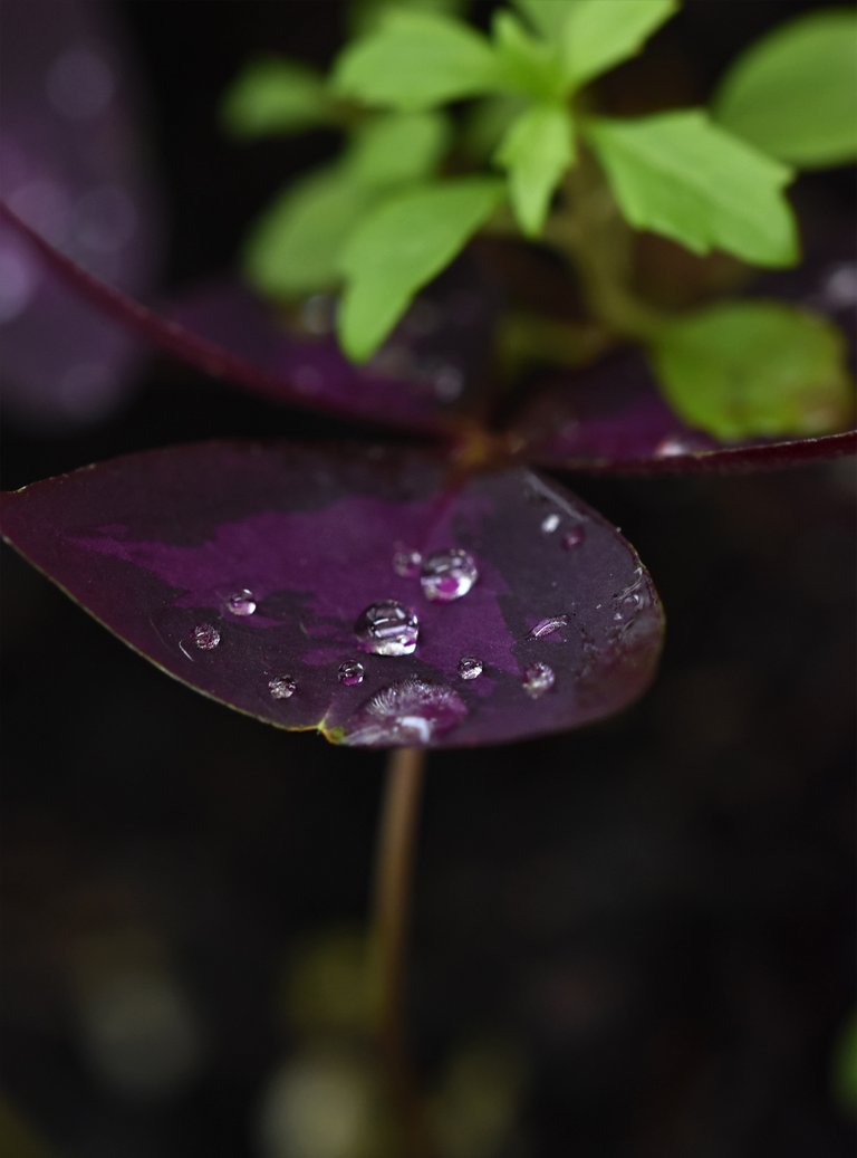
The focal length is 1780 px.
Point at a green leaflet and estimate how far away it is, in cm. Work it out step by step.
Position in the image: (697, 184)
Opposite edges: (584, 126), (797, 245)
Span in the image = sqrt((797 - 584)**2 + (245 - 126)**2) = 244 px
Actual span ~ 1.5 cm
Depth = focal length * actual span / span in the image = 1780 * 1.5 / 244 = 10.9 cm
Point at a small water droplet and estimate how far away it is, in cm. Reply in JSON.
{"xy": [407, 714], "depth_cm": 9.5}
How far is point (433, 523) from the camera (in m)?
0.113
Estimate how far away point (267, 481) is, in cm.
11.3
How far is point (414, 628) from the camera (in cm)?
10.1
